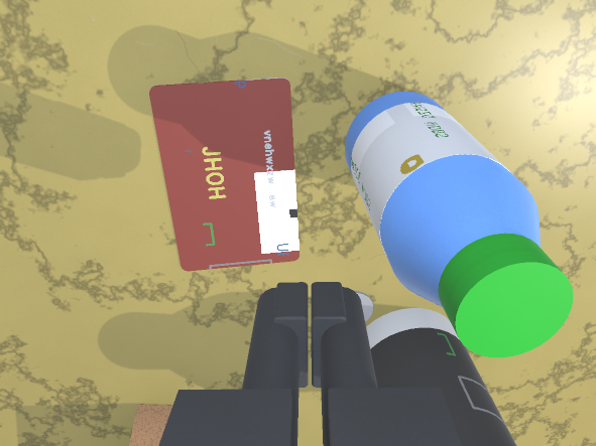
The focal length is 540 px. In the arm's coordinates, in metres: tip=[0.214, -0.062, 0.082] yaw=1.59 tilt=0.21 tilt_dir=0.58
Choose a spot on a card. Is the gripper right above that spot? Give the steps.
Card: pixel (229, 170)
Going straight down, the gripper lands at: (288, 192)
Error right in the picture ≈ -0.025 m
Error up in the picture ≈ 0.011 m
Picture right, in the arm's axes = (cos(yaw), sin(yaw)) = (cos(1.59), sin(1.59)) = (-0.019, 1.000)
Picture up, in the arm's axes = (-sin(yaw), cos(yaw)) = (-1.000, -0.019)
Move = error right × picture right + error up × picture up = -0.025 × (-0.019, 1.000) + 0.011 × (-1.000, -0.019) = (-0.011, -0.025) m
Goal = tip + move = (0.214, -0.062) + (-0.011, -0.025) = (0.203, -0.087) m
Distance to move = √((-0.011)² + (-0.025)²) = 0.027 m
Lined up (within 0.02 m)? 0.027 ≥ 0.02, so no
